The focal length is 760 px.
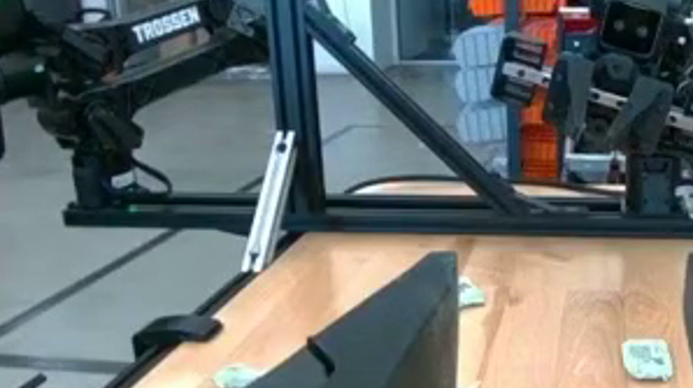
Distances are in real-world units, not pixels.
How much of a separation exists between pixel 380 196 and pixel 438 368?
30.07 inches

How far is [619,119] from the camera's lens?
1.675 ft

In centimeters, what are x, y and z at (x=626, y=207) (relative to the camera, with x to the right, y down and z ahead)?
(28.2, 1.5, 72.6)

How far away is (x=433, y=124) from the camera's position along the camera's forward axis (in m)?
0.758

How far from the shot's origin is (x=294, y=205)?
816 millimetres

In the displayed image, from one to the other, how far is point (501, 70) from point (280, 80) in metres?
0.272

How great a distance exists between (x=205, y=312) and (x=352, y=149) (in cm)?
359.3

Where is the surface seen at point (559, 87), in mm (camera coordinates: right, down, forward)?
(161, -81, 552)

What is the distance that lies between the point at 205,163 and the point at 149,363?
11.372 feet

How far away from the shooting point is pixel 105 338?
2720 mm

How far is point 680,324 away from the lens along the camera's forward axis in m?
0.529

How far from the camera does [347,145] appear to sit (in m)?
4.329

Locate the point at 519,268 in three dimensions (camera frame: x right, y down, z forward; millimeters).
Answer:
(156, 67, 665)

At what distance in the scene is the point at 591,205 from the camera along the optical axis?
30.60 inches

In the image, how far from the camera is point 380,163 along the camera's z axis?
389.2 cm

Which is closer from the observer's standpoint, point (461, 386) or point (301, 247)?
point (461, 386)

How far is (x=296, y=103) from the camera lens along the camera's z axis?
2.566ft

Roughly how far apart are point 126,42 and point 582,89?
1.814 feet

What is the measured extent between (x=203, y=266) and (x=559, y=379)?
293.9 cm
